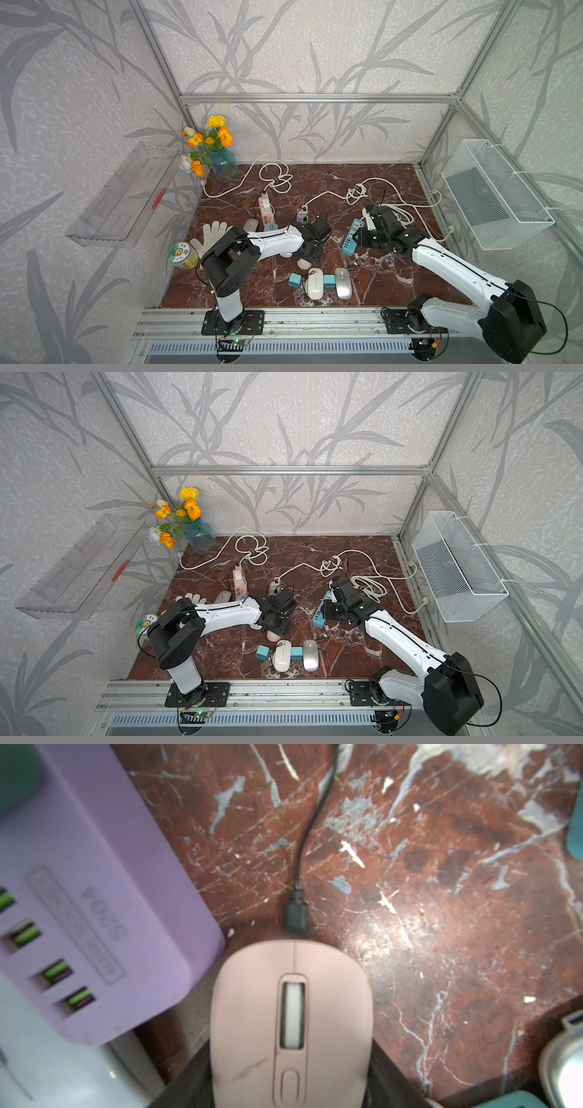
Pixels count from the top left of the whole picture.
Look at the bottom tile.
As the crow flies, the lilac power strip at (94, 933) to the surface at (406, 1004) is 4.7 inches.
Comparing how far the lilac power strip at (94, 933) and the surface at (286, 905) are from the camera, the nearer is the lilac power strip at (94, 933).
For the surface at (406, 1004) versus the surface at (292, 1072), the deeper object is the surface at (406, 1004).
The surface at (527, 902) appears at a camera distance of 3.3 inches.
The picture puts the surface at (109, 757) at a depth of 2.7 inches.
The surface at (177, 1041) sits 4.0 inches from the camera.
